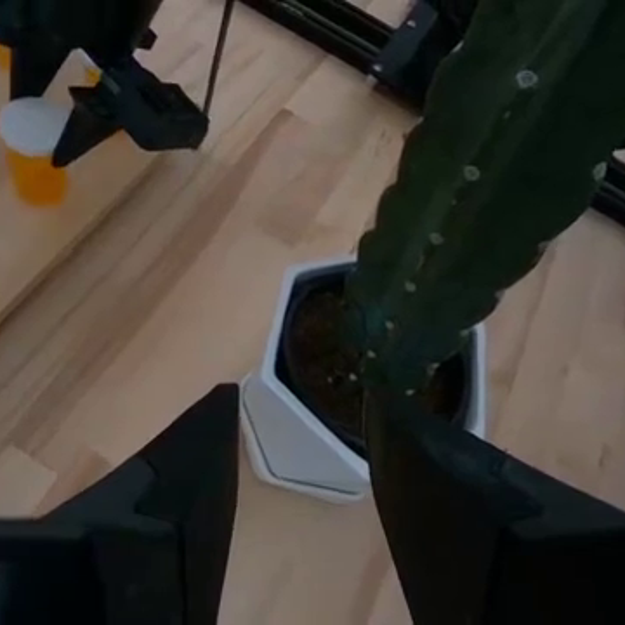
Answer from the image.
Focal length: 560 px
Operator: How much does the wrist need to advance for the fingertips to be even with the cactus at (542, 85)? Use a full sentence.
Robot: Only counting the approach direction, the cactus is forward of the fingertip plane by 7.3 cm.
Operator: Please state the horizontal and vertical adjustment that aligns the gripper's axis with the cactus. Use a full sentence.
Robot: Aiming the tool tip at the cactus without moving forward requires 6.9 cm right and 6.3 cm up.
